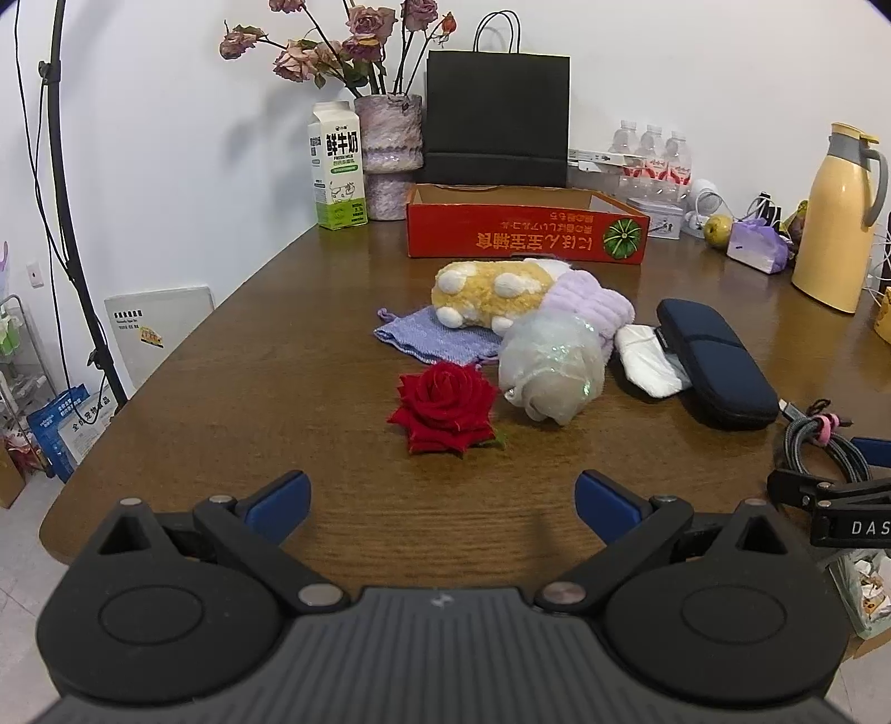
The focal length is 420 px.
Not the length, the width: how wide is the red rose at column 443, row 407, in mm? 54 mm
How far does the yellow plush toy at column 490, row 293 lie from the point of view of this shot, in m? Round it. 0.30 m
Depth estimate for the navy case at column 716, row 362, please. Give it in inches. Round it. 10 in
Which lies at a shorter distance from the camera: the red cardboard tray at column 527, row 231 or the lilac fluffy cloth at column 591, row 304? The lilac fluffy cloth
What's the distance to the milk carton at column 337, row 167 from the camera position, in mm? 639 mm
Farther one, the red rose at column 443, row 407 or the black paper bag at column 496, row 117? The black paper bag
